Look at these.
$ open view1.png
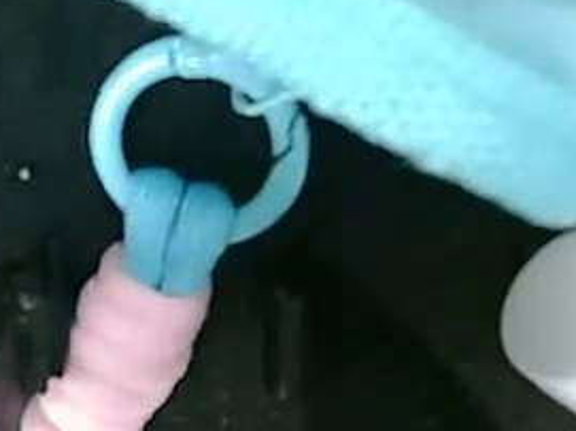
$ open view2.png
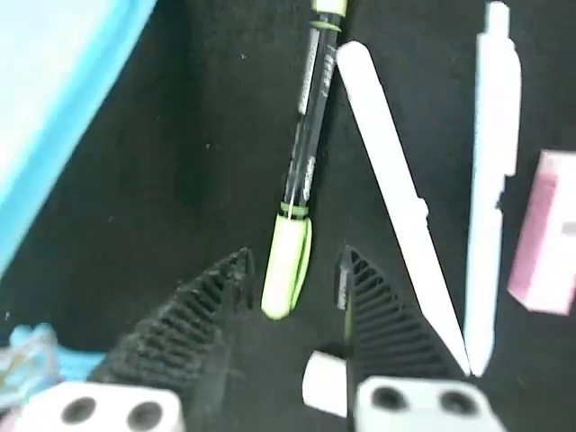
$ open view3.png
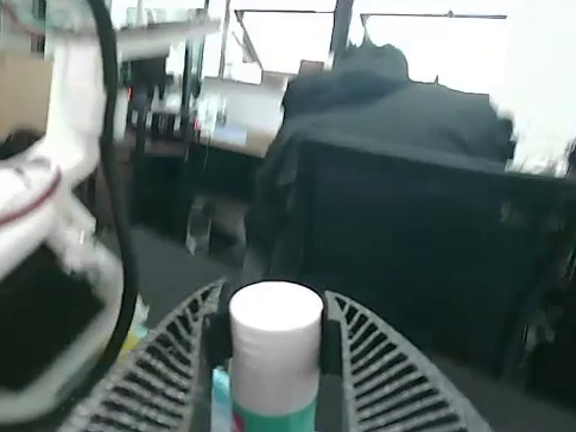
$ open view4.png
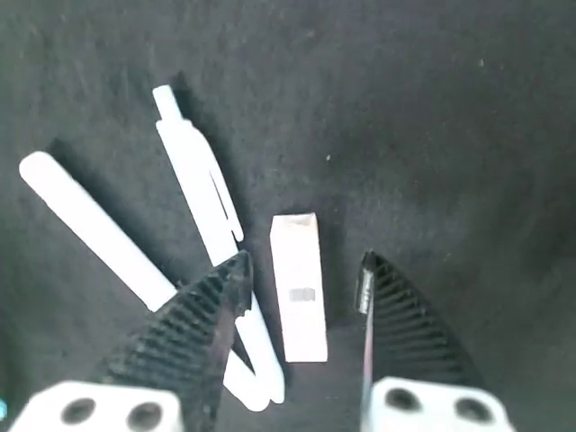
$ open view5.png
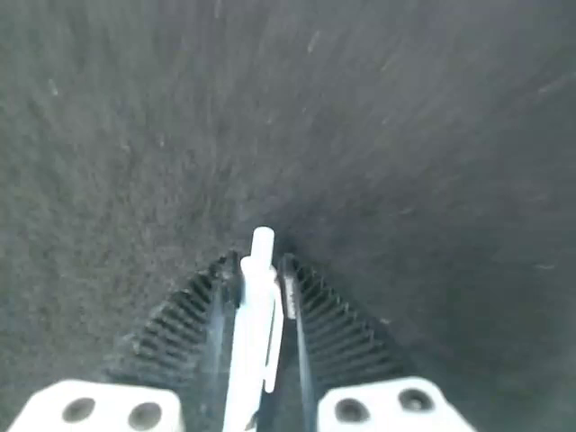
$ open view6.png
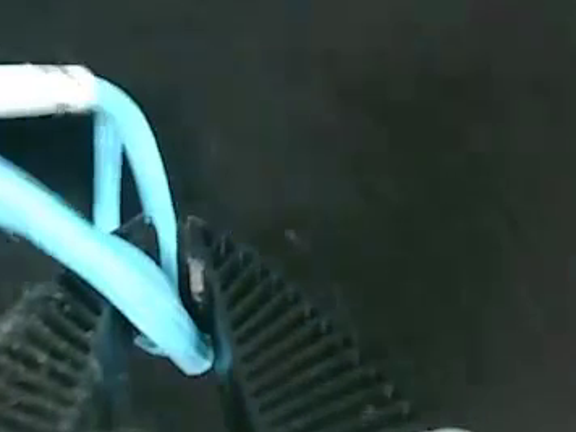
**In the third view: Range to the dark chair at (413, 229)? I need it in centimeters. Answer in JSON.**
{"answer_cm": 71.4}

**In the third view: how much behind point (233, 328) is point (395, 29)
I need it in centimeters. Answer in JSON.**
{"answer_cm": 267.2}

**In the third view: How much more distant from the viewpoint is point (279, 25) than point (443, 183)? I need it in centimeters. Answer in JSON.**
{"answer_cm": 244.5}

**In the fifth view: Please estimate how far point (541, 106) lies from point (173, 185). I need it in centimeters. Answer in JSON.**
{"answer_cm": 11.2}

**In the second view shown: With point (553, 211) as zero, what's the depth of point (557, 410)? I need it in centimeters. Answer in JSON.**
{"answer_cm": 3.8}

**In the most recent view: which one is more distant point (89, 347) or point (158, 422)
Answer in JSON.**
{"answer": "point (158, 422)"}

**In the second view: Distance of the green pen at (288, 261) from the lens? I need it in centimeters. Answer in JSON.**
{"answer_cm": 16.7}

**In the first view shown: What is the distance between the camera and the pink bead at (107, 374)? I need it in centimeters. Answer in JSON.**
{"answer_cm": 12.4}

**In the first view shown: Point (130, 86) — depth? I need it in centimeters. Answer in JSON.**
{"answer_cm": 11.4}

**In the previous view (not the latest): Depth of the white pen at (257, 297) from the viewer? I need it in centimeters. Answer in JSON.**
{"answer_cm": 12.6}

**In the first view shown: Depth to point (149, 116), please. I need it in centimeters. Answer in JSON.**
{"answer_cm": 11.9}

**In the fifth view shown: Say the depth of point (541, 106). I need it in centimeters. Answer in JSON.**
{"answer_cm": 12.0}

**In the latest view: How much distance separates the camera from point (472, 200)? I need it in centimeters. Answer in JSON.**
{"answer_cm": 19.2}

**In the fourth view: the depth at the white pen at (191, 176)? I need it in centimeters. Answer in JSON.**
{"answer_cm": 14.2}

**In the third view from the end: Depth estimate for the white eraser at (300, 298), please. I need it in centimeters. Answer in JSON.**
{"answer_cm": 15.0}

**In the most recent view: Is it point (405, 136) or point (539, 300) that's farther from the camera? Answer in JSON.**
{"answer": "point (539, 300)"}

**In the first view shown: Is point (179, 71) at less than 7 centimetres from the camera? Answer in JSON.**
{"answer": false}

